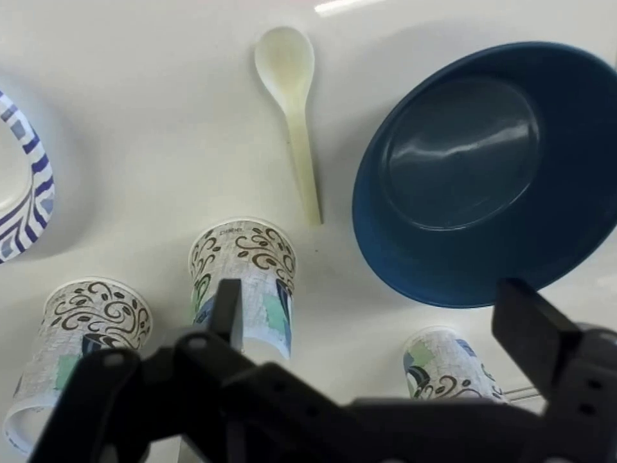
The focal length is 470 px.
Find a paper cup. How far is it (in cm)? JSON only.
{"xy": [98, 314], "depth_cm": 35.4}
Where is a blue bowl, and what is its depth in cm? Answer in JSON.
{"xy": [500, 168], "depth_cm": 34.5}
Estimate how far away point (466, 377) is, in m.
0.369
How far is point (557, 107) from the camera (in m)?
0.305
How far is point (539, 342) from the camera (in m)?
0.132
